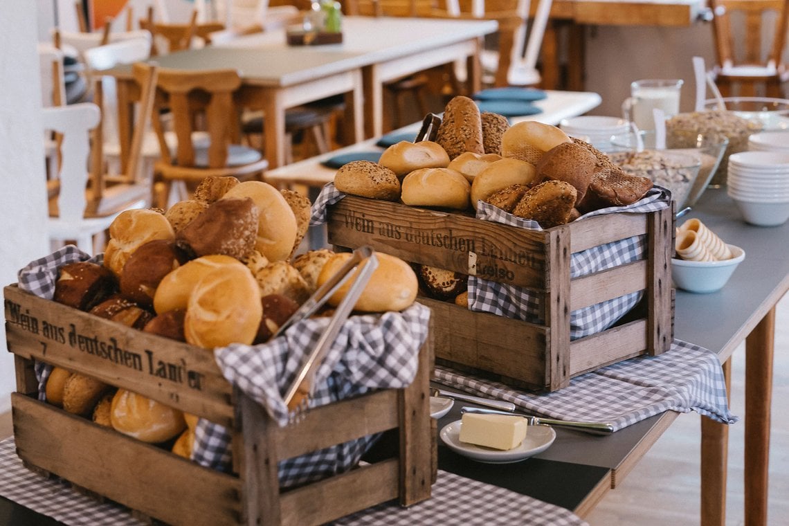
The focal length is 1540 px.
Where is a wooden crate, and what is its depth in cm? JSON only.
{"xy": [529, 272], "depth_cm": 183.7}
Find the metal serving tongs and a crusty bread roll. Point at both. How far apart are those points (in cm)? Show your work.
Metal serving tongs: at (333, 327), depth ~ 151.6 cm
Crusty bread roll: at (379, 286), depth ~ 157.8 cm
Gap in the image plane ~ 6.0 cm
Depth gap = 157.8 - 151.6 = 6.2 cm
Total distance = sqrt(gap in the image plane**2 + depth gap**2) = sqrt(6.0**2 + 6.2**2) = 8.6 cm
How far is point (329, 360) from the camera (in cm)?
151.8
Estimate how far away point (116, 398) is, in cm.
159.8
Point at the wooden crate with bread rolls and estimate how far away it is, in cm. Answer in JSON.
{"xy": [518, 255], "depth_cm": 184.8}
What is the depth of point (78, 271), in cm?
166.2
